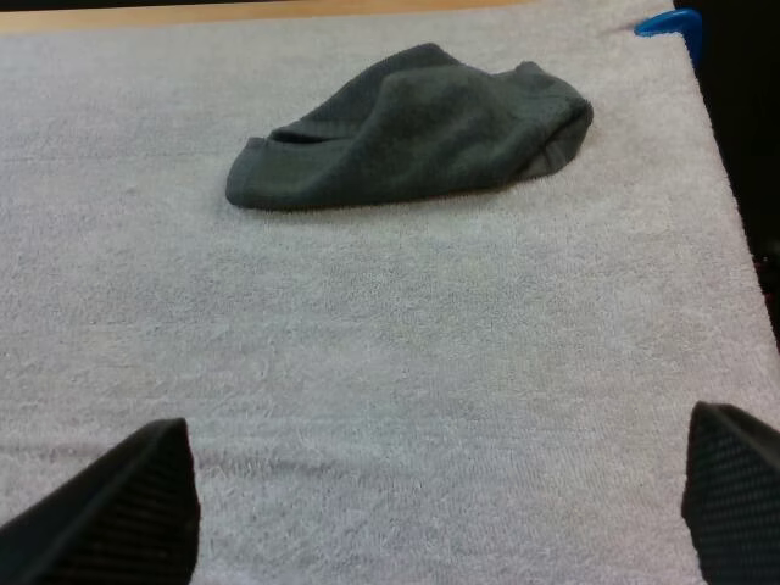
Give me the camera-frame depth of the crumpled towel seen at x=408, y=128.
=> Close to 504 mm.
